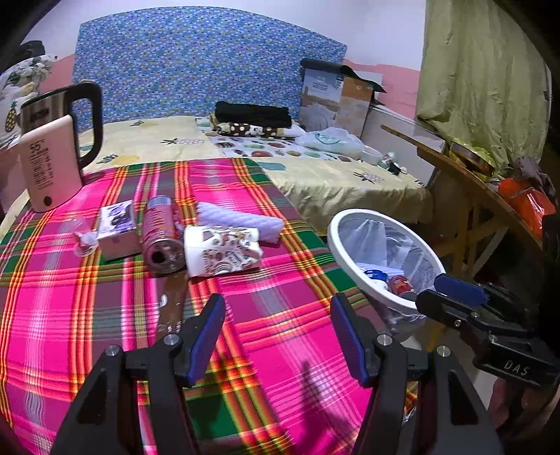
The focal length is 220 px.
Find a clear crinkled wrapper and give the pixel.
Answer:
(83, 238)

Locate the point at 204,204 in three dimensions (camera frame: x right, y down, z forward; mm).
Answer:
(-90, -46, 257)

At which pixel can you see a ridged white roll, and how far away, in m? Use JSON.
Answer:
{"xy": [242, 220], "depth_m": 0.255}

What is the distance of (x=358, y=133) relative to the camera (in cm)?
128.3

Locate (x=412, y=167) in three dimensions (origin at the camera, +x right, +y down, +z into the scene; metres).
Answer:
(0.830, -0.449, 1.075)

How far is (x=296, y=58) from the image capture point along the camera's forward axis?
1.11 metres

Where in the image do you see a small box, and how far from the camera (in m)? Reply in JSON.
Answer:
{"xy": [117, 228], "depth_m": 0.191}

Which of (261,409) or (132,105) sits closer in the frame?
(261,409)

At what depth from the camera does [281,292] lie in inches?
8.83

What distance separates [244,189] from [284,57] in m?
1.36

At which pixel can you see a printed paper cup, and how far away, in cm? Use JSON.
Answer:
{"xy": [220, 250], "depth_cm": 21.3}

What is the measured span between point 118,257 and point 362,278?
0.30 meters

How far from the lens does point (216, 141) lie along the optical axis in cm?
86.9

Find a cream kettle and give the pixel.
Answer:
(48, 154)

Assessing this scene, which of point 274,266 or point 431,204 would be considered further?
point 431,204

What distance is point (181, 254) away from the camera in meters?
0.20

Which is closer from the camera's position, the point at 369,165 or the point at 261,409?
the point at 261,409

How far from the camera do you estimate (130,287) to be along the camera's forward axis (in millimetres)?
183

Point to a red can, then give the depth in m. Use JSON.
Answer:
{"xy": [161, 240], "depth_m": 0.182}

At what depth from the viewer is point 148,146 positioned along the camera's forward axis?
2.313ft

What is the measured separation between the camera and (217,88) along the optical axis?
1085 mm

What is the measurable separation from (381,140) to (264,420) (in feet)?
5.06

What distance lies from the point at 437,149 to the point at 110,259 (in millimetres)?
1379
